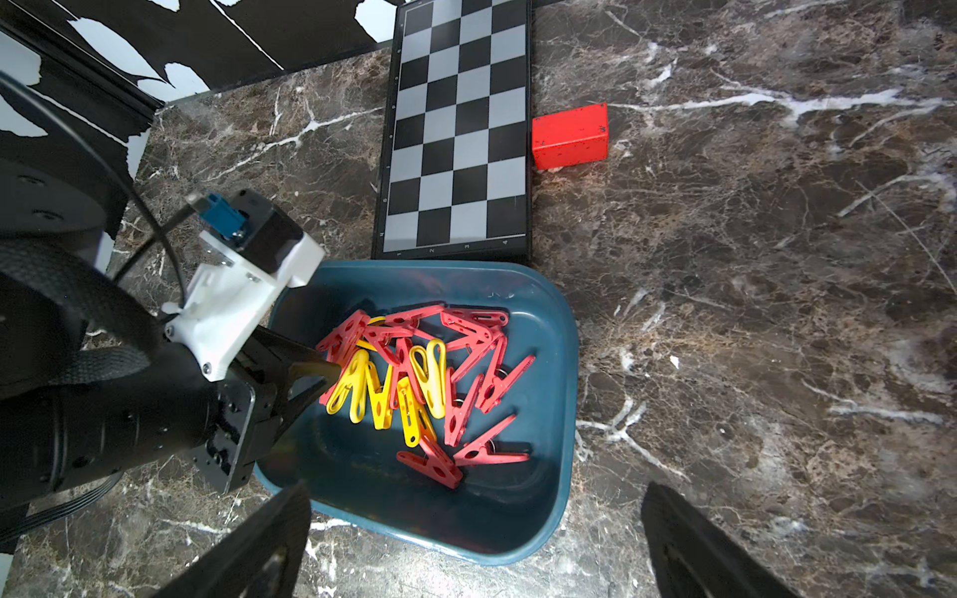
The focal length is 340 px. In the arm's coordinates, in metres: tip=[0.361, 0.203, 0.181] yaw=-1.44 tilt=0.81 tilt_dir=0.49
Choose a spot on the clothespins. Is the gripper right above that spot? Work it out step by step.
Clothespins: pixel (414, 383)
Where the gripper would land: (551, 447)
Gap right in the image ~ -0.109 m
Gap up in the image ~ 0.043 m
Image right, in the arm's axes = (cos(yaw), sin(yaw)) = (cos(-1.44), sin(-1.44)) = (0.130, -0.991)
Image up, in the arm's axes = (-sin(yaw), cos(yaw)) = (0.991, 0.130)
Move = gap right * image right + gap up * image up = -0.109 * (0.130, -0.991) + 0.043 * (0.991, 0.130) = (0.028, 0.114) m
New position = tip + move = (0.361, 0.203) + (0.028, 0.114) = (0.389, 0.317) m
Distance to move = sqrt(0.028**2 + 0.114**2) = 0.117 m
Lined up (within 0.02 m)? 0.117 >= 0.02, so no
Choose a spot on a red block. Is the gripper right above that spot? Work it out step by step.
Red block: pixel (570, 136)
Where the gripper would land: (551, 447)
Gap right in the image ~ 0.031 m
Gap up in the image ~ 0.218 m
Image right, in the arm's axes = (cos(yaw), sin(yaw)) = (cos(-1.44), sin(-1.44)) = (0.130, -0.991)
Image up, in the arm's axes = (-sin(yaw), cos(yaw)) = (0.991, 0.130)
Move = gap right * image right + gap up * image up = 0.031 * (0.130, -0.991) + 0.218 * (0.991, 0.130) = (0.220, -0.002) m
New position = tip + move = (0.361, 0.203) + (0.220, -0.002) = (0.581, 0.201) m
Distance to move = sqrt(0.220**2 + (-0.002)**2) = 0.220 m
Lined up (within 0.02 m)? 0.220 >= 0.02, so no
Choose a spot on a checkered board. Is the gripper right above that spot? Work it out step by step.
Checkered board: pixel (458, 130)
Where the gripper would land: (551, 447)
Gap right in the image ~ -0.065 m
Gap up in the image ~ 0.249 m
Image right, in the arm's axes = (cos(yaw), sin(yaw)) = (cos(-1.44), sin(-1.44)) = (0.130, -0.991)
Image up, in the arm's axes = (-sin(yaw), cos(yaw)) = (0.991, 0.130)
Move = gap right * image right + gap up * image up = -0.065 * (0.130, -0.991) + 0.249 * (0.991, 0.130) = (0.238, 0.097) m
New position = tip + move = (0.361, 0.203) + (0.238, 0.097) = (0.599, 0.300) m
Distance to move = sqrt(0.238**2 + 0.097**2) = 0.257 m
Lined up (within 0.02 m)? 0.257 >= 0.02, so no
